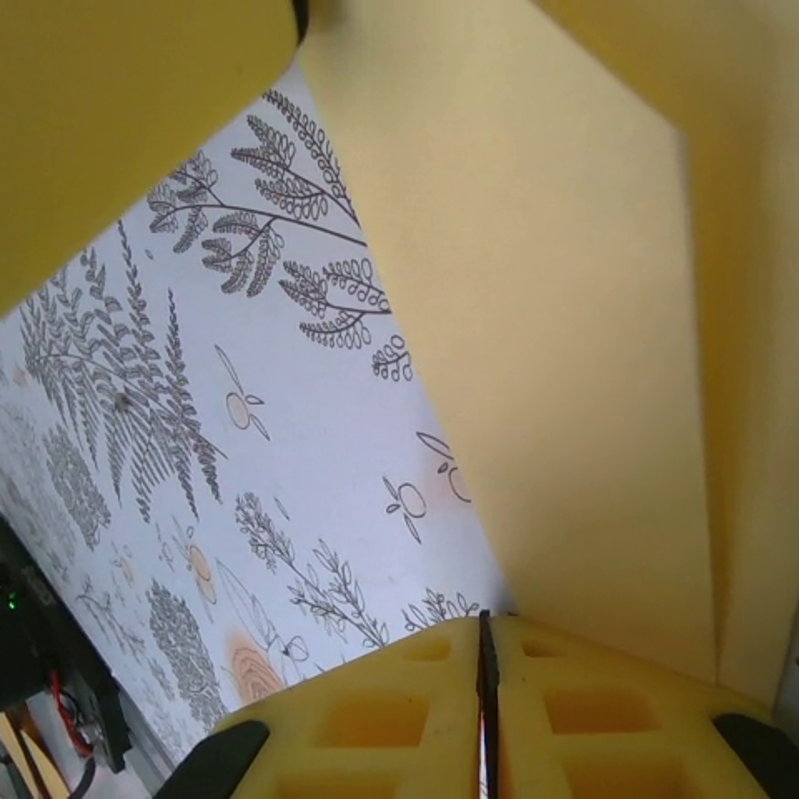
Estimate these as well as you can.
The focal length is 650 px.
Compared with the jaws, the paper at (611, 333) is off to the right.
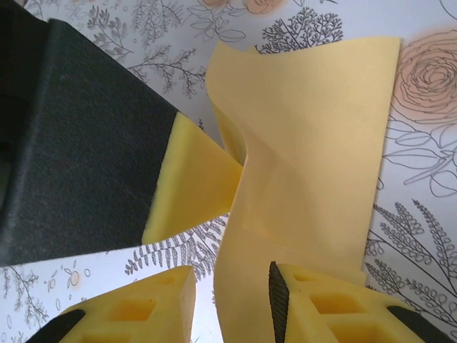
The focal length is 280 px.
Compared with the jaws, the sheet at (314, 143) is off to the right.
